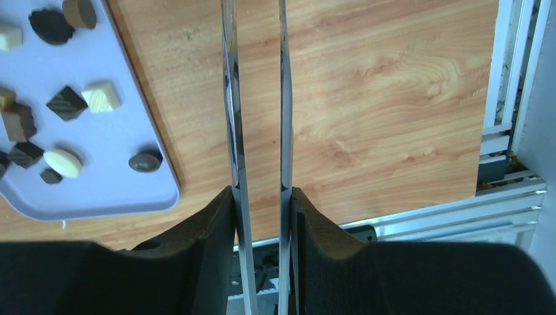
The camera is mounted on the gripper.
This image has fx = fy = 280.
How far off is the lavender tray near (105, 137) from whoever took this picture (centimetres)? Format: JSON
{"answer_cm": 31.2}
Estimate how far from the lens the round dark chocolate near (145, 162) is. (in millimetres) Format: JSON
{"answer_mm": 308}
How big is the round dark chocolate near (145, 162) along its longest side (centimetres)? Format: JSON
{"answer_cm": 3.8}
